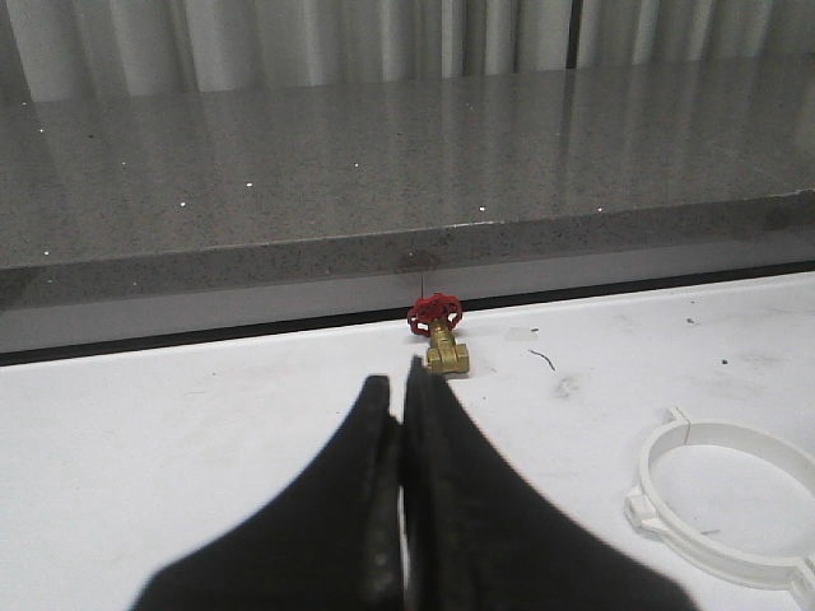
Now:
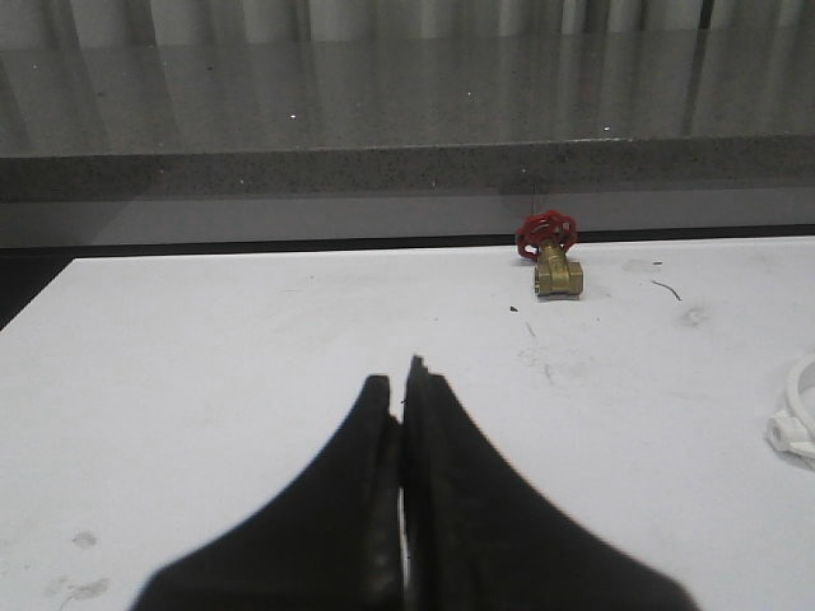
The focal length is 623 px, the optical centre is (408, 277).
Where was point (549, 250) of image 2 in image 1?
[438, 332]
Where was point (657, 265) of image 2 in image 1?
[534, 332]
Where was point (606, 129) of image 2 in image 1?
[482, 209]
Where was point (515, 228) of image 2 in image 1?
[405, 303]
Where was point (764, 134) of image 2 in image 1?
[616, 209]
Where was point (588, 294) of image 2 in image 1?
[475, 370]
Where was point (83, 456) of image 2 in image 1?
out of view
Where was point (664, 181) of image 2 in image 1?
[535, 254]
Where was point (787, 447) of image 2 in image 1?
[640, 523]
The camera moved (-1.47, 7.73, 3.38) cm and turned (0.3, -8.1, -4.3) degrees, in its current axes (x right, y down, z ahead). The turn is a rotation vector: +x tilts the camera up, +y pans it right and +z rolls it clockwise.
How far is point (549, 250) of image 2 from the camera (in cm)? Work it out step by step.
In image 1: (438, 332)
Lens distortion: small
Corrected for the turn = (438, 332) rotated by (-0.3, 8.1, 4.3) degrees = (523, 342)
Shift in y = 342 − 250 = 92 px
Pixels from centre = 342 − 277 = 65 px
Depth = (focal length × move down − pixels from centre × move ahead) / shift = (623 × 7.73 − 65 × 3.38) / 92 = (4815.79 − 219.7) / 92 = 4596.09 / 92 = 50.0 cm
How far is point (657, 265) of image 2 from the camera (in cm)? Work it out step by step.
In image 1: (534, 332)
Lens distortion: small
Corrected for the turn = (534, 332) rotated by (-0.3, 8.1, 4.3) degrees = (624, 351)
Shift in y = 351 − 265 = 86 px
Pixels from centre = 351 − 277 = 74 px
Depth = (focal length × move down − pixels from centre × move ahead) / shift = (623 × 7.73 − 74 × 3.38) / 86 = (4815.79 − 250.12) / 86 = 4565.67 / 86 = 53.1 cm
